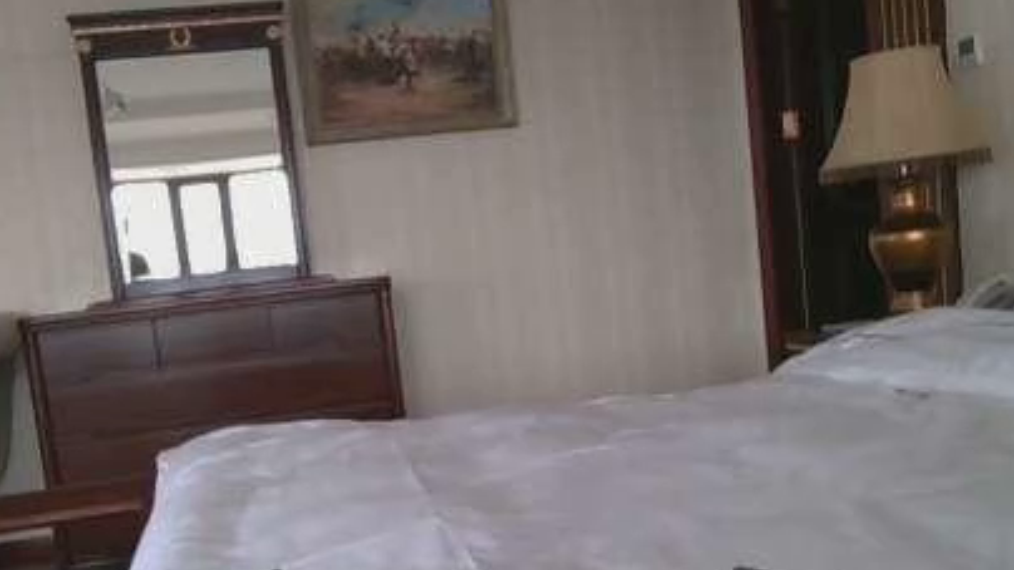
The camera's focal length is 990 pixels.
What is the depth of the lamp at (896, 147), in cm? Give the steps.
Physical size ≈ 56.4 cm
Edges: (854, 63), (947, 249)
Size in pixels = √((947 − 854)² + (249 − 63)²) = 208 px
Depth = focal length × physical size ÷ size in pixels = 990 × 56.4 ÷ 208 = 268.4 cm
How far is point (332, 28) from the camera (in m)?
3.616
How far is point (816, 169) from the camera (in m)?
3.828
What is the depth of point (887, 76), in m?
2.592
